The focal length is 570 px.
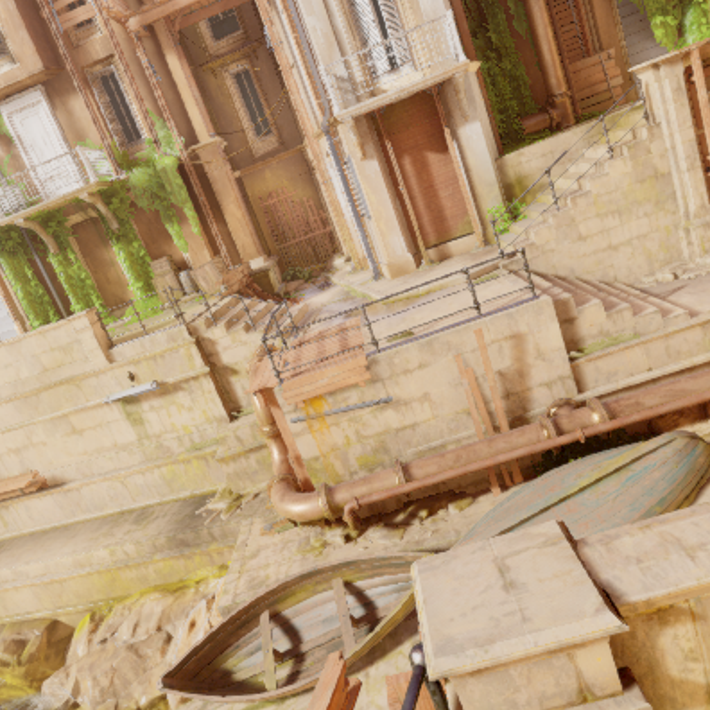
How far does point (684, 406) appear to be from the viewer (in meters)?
10.1

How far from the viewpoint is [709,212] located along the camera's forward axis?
1288 centimetres

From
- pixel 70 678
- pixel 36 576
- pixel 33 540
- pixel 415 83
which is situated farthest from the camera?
pixel 33 540

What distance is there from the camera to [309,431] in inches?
443

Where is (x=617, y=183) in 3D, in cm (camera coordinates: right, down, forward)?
(578, -383, 1291)

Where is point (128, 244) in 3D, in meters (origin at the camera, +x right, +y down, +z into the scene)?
(-7.88, -3.84, 19.23)

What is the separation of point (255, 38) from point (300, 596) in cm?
1759

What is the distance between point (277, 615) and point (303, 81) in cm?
1477

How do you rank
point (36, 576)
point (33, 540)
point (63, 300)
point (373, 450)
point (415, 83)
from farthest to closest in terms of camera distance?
point (63, 300) → point (33, 540) → point (36, 576) → point (415, 83) → point (373, 450)

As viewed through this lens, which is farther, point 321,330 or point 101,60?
point 101,60

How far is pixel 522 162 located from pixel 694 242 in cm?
449

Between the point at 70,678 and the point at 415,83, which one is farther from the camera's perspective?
the point at 70,678

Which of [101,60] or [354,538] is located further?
[101,60]

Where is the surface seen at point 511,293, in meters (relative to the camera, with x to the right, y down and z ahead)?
(2.85, -1.16, 10.70)

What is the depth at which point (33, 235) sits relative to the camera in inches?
766

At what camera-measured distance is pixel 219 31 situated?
63.8 ft

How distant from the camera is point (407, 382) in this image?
11.0m

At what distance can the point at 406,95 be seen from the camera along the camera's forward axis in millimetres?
14148

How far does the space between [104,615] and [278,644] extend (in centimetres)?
662

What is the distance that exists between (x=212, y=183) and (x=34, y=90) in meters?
6.45

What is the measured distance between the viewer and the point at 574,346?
1103 centimetres

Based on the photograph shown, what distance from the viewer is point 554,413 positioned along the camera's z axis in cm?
1104

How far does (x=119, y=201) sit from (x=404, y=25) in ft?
35.2
